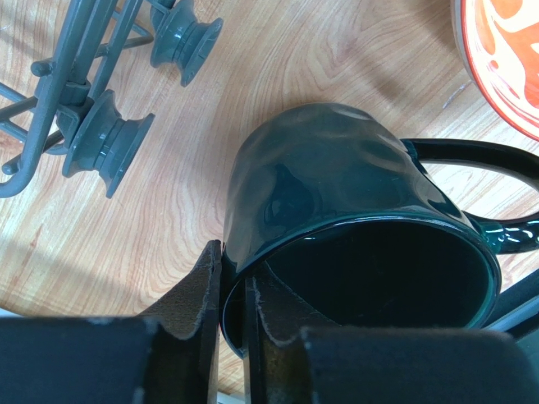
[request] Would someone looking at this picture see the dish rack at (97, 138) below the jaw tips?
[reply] No.
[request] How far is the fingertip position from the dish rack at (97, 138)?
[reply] 72 millimetres.
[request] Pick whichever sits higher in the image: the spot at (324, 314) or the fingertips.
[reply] The fingertips.
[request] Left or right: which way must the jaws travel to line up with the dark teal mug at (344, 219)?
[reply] Right.
